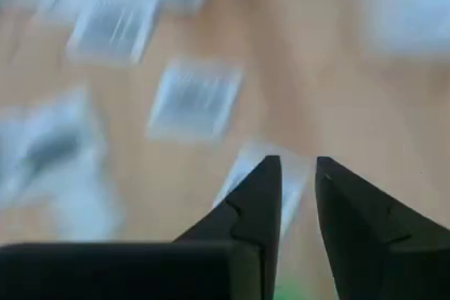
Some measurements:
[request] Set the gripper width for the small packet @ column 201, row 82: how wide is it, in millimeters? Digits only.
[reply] 53
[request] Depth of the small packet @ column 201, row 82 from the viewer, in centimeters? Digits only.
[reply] 26
